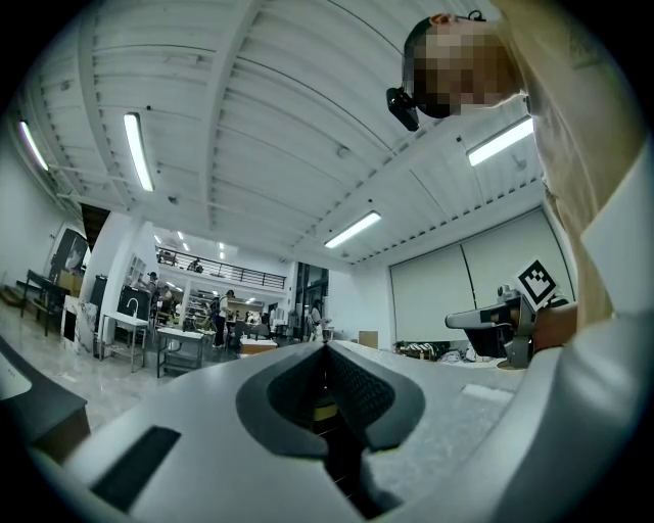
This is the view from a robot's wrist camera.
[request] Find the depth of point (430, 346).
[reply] The distance from the camera to point (430, 346) is 269.3 centimeters.
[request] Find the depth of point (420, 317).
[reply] The distance from the camera to point (420, 317) is 302.8 centimeters.
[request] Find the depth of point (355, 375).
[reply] The distance from the camera to point (355, 375) is 7.2 centimeters.
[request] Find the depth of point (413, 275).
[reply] The distance from the camera to point (413, 275) is 330.2 centimeters.
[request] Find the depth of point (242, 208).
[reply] The distance from the camera to point (242, 208) is 232.8 centimeters.
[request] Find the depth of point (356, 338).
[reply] The distance from the camera to point (356, 338) is 379.7 centimeters.
